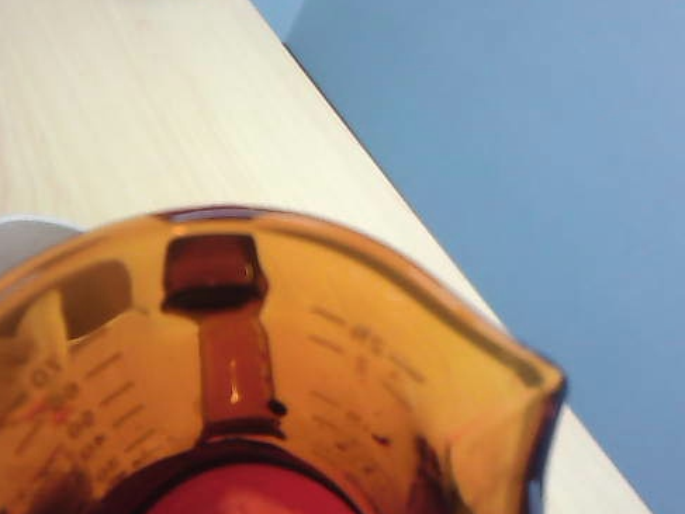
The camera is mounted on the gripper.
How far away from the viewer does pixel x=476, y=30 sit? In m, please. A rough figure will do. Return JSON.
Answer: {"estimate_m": 1.82}
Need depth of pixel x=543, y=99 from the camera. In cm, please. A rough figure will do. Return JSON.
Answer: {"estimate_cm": 168}
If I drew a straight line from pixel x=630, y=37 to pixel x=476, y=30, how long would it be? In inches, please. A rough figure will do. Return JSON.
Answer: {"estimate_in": 18}
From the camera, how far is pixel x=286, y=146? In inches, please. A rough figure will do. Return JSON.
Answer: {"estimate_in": 24}
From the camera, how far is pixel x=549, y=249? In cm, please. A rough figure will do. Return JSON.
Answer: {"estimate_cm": 171}
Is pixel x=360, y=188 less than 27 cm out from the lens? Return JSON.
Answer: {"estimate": false}
